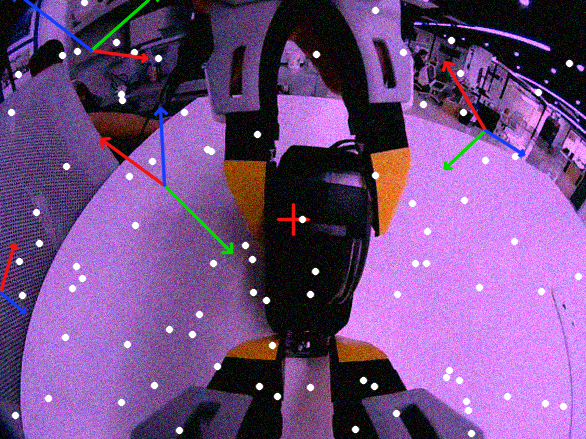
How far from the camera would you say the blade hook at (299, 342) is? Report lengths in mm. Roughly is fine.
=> 107 millimetres
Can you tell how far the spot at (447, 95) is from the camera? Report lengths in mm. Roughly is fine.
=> 3618 millimetres
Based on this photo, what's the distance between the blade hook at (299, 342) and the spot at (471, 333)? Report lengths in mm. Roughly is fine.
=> 134 millimetres
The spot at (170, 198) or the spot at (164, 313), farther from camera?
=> the spot at (170, 198)
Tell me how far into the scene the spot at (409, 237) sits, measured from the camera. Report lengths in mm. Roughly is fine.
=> 182 millimetres
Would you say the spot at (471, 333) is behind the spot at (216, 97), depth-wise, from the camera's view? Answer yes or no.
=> yes
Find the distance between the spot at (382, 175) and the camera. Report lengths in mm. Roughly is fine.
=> 99 millimetres
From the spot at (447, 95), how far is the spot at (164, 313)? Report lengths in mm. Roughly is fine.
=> 5616 millimetres
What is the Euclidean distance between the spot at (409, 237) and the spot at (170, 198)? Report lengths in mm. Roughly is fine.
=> 225 millimetres
